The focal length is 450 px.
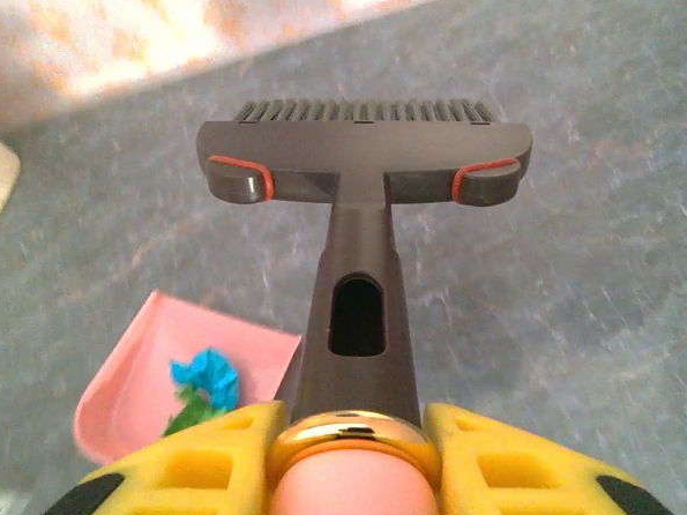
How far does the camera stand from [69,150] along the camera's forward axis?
24.02 inches

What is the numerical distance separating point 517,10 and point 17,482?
643mm

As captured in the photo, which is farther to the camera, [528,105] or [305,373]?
[528,105]

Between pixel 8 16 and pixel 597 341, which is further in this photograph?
pixel 8 16

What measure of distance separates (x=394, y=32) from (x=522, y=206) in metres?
0.276

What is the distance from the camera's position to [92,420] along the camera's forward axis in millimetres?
339

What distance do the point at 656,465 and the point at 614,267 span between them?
12.7 cm

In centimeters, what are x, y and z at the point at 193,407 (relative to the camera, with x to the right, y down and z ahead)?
(-11.3, 11.2, 34.2)

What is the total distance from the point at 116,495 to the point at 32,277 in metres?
0.546

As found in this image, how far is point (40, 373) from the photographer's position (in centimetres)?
43.9

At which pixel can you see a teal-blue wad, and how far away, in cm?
(209, 375), 35.0 cm

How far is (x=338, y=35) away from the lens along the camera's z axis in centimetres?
53.8

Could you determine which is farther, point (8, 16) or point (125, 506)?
point (8, 16)

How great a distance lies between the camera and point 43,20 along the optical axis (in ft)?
1.910

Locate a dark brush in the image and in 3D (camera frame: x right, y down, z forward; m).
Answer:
(365, 156), at (0.009, -0.039, 0.176)

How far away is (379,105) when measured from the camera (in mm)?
226

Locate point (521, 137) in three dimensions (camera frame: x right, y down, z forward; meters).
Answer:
(0.074, -0.050, 0.186)

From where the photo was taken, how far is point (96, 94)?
661 millimetres

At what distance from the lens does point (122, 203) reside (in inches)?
20.45
